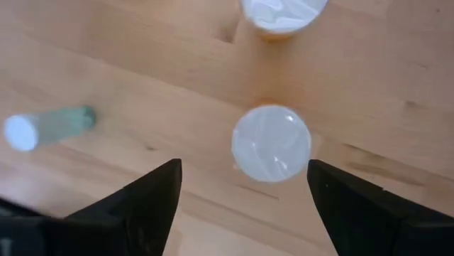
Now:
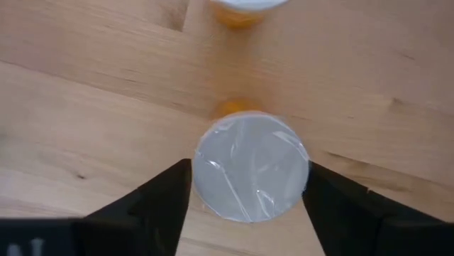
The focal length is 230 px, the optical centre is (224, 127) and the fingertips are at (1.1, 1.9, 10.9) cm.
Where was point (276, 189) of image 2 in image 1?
[289, 159]
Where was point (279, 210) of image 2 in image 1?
[290, 173]
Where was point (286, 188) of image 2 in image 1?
[295, 159]
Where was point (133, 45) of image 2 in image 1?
[196, 52]
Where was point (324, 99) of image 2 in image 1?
[346, 100]
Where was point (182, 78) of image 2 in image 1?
[231, 78]
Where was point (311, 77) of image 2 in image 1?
[335, 81]
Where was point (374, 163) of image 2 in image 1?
[388, 156]
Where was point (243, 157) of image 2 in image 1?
[266, 136]
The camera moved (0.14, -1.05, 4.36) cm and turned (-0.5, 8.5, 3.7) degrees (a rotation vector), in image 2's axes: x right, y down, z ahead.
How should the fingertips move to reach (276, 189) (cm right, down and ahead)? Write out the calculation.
Same point in image 1: (289, 159)
Lens distortion: small
Without the rotation = (289, 159) rotated by (0.5, -8.5, -3.7) degrees = (255, 153)
Shift in y = 153 − 189 = -36 px
Pixels from centre = 153 − 127 = 26 px
Depth = (focal length × move down − pixels from centre × move ahead) ÷ shift = (230 × (-1.05) − 26 × 4.36) ÷ (-36) = (-241.5 − 113.36) ÷ (-36) = -354.86 ÷ (-36) = 9.9 cm
Right of the camera = (x − centre x) × depth ÷ focal length = (276 − 224) × 9.9 ÷ 230 = 2.2 cm
Down from the camera = (y − centre y) × depth ÷ focal length = (189 − 127) × 9.9 ÷ 230 = 2.7 cm
From the fingertips = (right, down, depth) − fingertips = (2.2, 2.7, 9.9) − (1.1, 1.9, 10.9) = (1.1, 0.8, -1.0) cm
Between the fingers? yes
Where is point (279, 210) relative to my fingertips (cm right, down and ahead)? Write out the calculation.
Same point in image 1: (290, 173)
Lens distortion: small
Without the rotation = (290, 173) rotated by (0.5, -8.5, -3.7) degrees = (257, 166)
Shift in y = 166 − 210 = -44 px
Pixels from centre = 166 − 127 = 39 px
Depth = (focal length × move down − pixels from centre × move ahead) ÷ shift = (230 × (-1.05) − 39 × 4.36) ÷ (-44) = (-241.5 − 170.04) ÷ (-44) = -411.54 ÷ (-44) = 9.4 cm
Right of the camera = (x − centre x) × depth ÷ focal length = (279 − 224) × 9.4 ÷ 230 = 2.2 cm
Down from the camera = (y − centre y) × depth ÷ focal length = (210 − 127) × 9.4 ÷ 230 = 3.4 cm
From the fingertips = (right, down, depth) − fingertips = (2.2, 3.4, 9.4) − (1.1, 1.9, 10.9) = (1.1, 1.5, -1.5) cm
Between the fingers? yes
